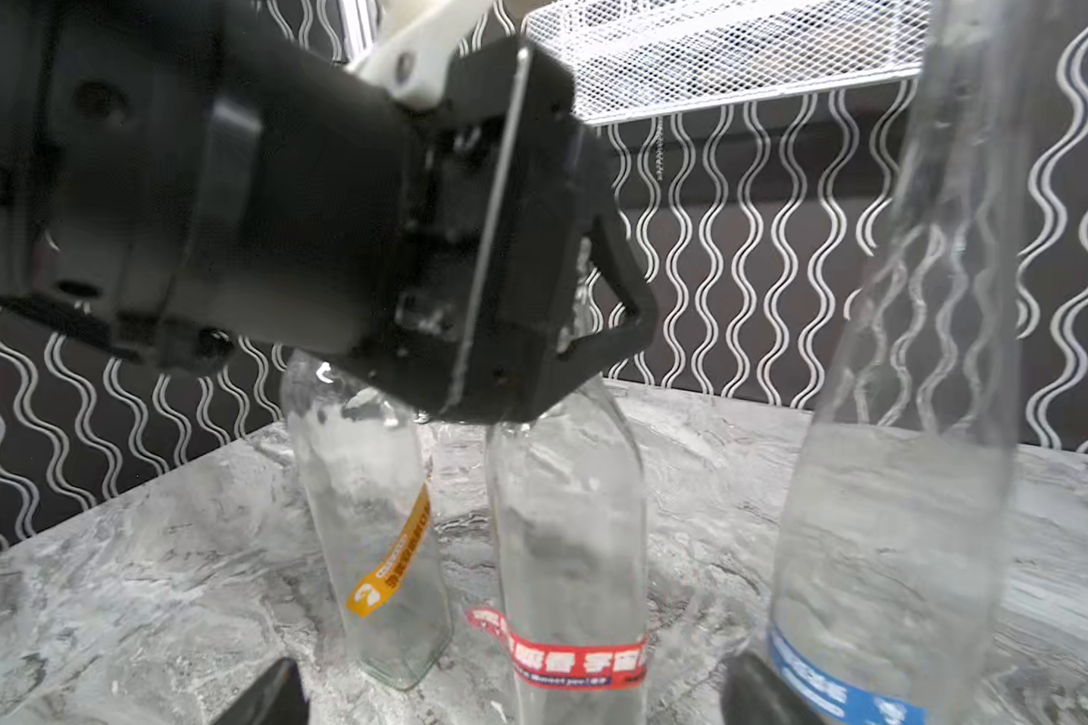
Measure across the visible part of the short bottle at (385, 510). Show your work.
Physical size ~ 6.4 cm
Endpoints: (316, 531), (429, 497)
Apparent size = sqrt((429 - 316)**2 + (531 - 497)**2) = 118 px
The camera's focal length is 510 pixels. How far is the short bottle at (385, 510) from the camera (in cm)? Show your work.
Depth = focal length * physical size / apparent size = 510 * 6.4 / 118 = 27.7 cm
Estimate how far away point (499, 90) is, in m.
0.090
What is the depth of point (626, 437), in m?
0.174
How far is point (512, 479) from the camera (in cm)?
16.4
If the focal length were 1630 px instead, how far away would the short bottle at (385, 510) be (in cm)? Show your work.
Depth = focal length * physical size / apparent size = 1630 * 6.4 / 118 = 88.4 cm
